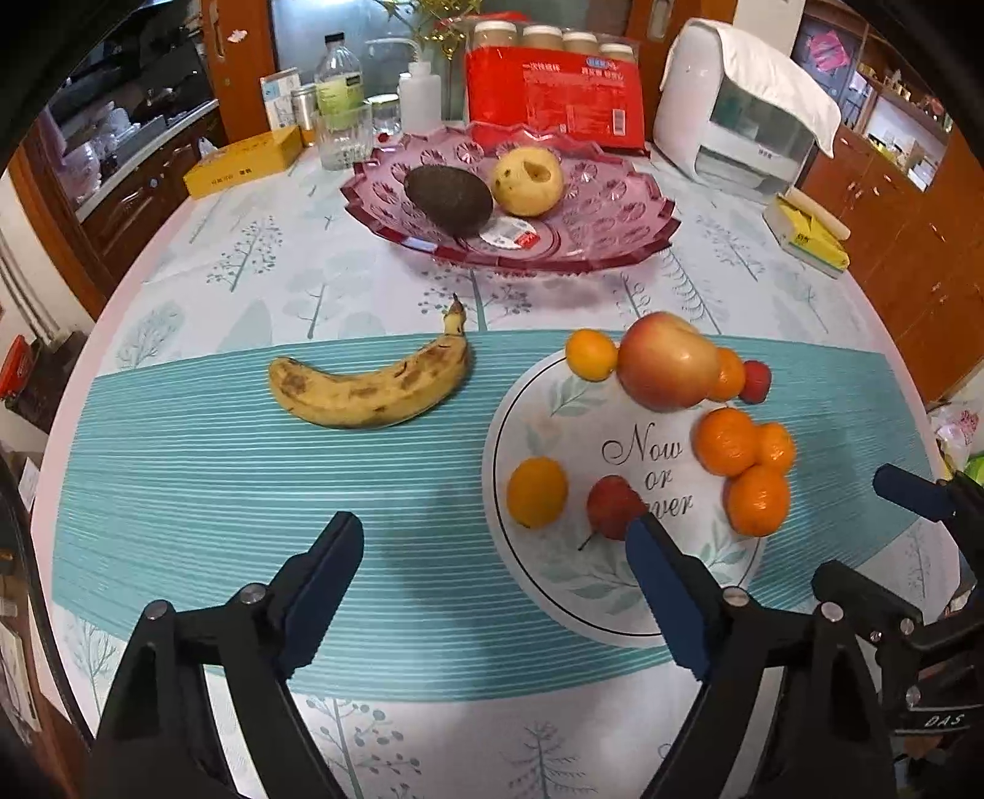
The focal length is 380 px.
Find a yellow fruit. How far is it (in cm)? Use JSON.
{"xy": [592, 353], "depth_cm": 22.6}
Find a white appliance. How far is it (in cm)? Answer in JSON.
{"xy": [729, 139], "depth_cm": 35.3}
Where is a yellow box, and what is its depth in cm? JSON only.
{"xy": [268, 153], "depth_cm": 36.8}
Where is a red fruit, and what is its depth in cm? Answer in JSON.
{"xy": [756, 373], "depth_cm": 22.8}
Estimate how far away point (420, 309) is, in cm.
26.8
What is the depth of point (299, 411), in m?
0.199
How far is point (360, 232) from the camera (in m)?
0.316
